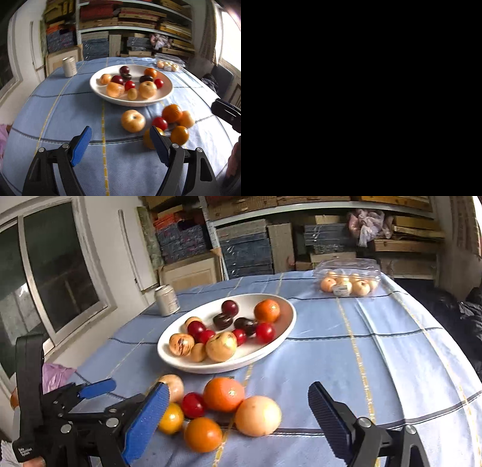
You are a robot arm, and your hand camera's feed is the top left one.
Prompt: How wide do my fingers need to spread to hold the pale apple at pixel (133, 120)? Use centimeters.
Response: roughly 4.6 cm

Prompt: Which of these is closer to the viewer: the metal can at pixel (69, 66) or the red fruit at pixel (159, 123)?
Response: the red fruit

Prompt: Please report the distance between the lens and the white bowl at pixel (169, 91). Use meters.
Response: 0.225 m from the camera.

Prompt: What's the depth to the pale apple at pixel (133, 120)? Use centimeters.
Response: Depth: 16.0 cm.

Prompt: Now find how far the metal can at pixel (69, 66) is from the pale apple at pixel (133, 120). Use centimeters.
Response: About 36.2 cm apart.

